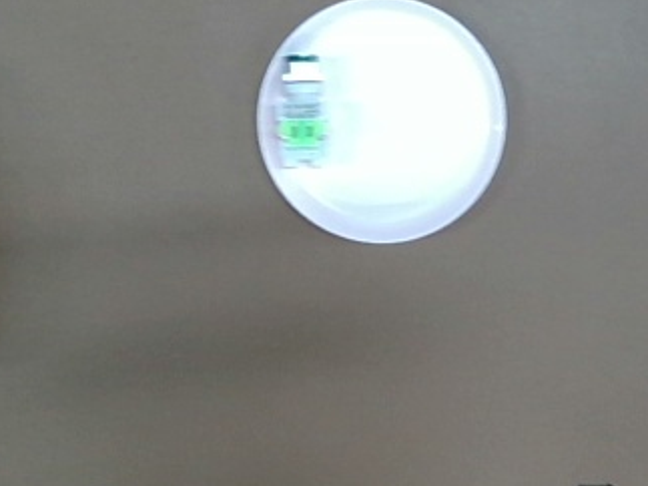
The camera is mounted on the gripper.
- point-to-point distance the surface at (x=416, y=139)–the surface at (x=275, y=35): 5 inches
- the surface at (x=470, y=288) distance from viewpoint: 24 inches
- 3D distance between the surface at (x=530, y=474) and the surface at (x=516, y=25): 14 inches
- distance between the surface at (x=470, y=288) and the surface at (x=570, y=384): 5 inches
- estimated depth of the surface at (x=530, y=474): 25 inches
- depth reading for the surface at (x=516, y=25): 23 inches
